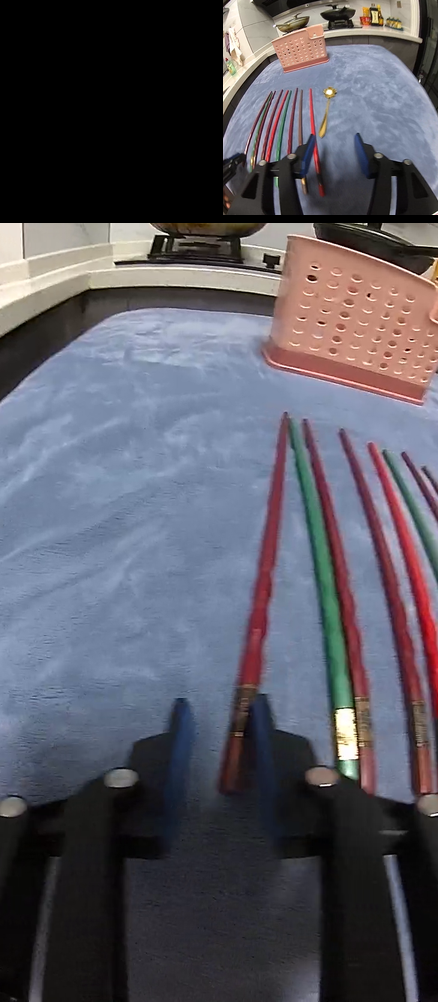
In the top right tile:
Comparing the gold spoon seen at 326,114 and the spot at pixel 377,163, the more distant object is the gold spoon seen at 326,114.
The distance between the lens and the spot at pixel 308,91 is 261 mm.
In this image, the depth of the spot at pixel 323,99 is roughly 232 mm.
